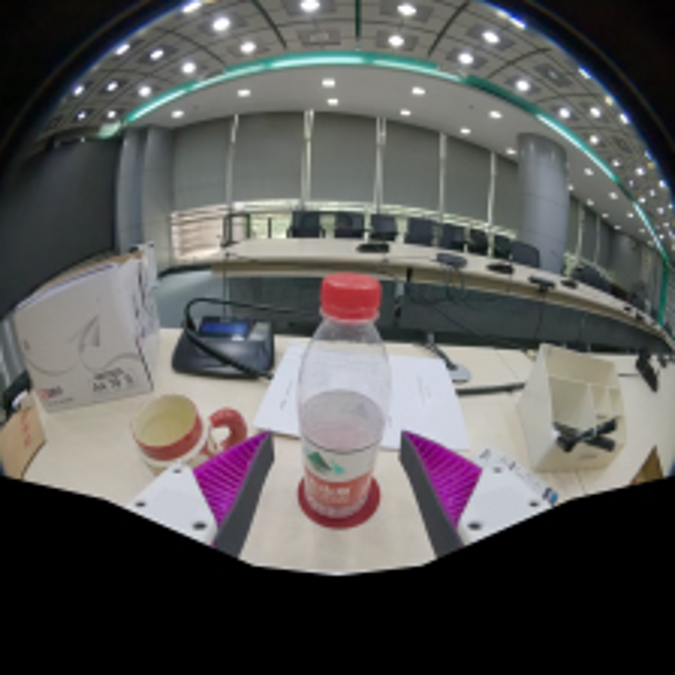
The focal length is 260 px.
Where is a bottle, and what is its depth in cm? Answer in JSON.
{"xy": [345, 378], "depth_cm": 14.6}
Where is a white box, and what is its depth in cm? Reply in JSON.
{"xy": [561, 375], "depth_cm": 32.1}
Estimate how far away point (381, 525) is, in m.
0.212
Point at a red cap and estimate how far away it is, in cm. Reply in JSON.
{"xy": [342, 296], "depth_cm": 13.5}
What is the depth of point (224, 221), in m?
3.955
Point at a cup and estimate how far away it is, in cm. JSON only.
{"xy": [170, 429], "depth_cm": 19.8}
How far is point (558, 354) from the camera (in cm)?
32.0
